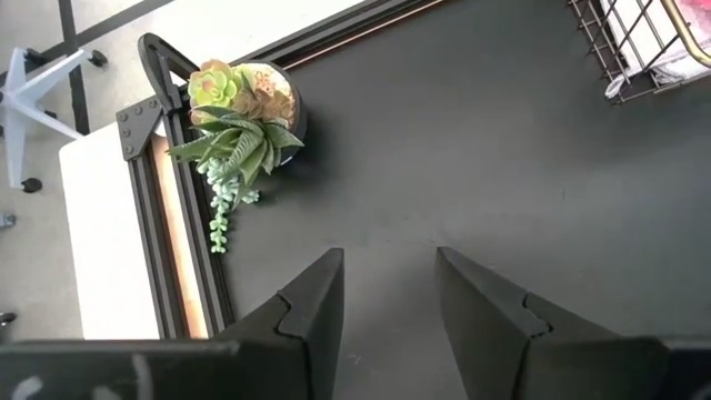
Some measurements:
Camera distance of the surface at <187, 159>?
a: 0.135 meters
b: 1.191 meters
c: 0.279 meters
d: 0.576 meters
c
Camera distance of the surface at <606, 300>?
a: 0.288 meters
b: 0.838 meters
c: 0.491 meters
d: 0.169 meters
a
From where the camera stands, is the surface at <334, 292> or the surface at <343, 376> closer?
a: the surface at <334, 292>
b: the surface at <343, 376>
a
